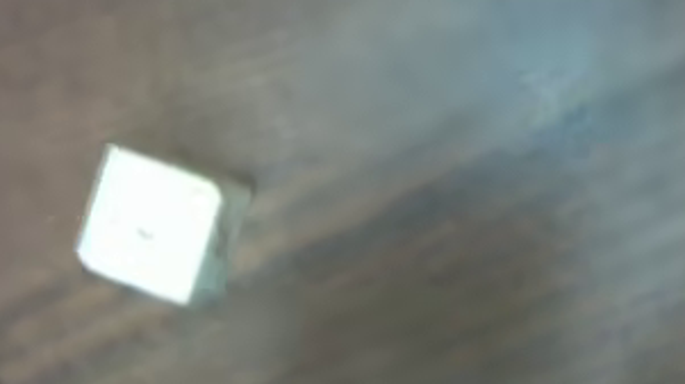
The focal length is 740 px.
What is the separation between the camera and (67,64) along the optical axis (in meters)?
0.229

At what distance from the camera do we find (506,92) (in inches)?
8.01

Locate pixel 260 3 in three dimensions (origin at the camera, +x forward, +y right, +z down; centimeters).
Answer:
(21.8, -2.2, -5.2)

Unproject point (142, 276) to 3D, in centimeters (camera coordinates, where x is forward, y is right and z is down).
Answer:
(19.2, -4.9, 2.2)

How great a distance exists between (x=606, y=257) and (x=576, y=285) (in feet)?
0.037

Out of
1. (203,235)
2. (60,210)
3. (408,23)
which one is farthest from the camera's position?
(60,210)

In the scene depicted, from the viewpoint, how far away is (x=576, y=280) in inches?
7.84

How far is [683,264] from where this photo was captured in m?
0.193

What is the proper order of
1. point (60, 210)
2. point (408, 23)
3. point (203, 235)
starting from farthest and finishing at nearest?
point (60, 210) → point (408, 23) → point (203, 235)

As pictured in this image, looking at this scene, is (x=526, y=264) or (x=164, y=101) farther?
(x=164, y=101)

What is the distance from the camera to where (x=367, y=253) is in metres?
0.211

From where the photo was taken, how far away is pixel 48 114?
0.756 feet

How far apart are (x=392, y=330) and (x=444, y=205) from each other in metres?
0.039

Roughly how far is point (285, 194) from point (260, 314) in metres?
0.036

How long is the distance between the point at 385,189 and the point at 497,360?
5.8cm

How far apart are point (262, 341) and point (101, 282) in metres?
0.051

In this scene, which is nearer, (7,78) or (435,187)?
(435,187)

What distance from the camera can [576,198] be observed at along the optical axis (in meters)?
0.199

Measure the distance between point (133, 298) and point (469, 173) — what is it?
0.105 m

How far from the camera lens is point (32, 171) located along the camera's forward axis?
23.1cm

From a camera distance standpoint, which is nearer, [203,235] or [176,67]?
[203,235]

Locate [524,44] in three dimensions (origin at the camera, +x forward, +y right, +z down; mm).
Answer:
(203, 51, -41)

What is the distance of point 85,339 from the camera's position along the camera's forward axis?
0.748 feet
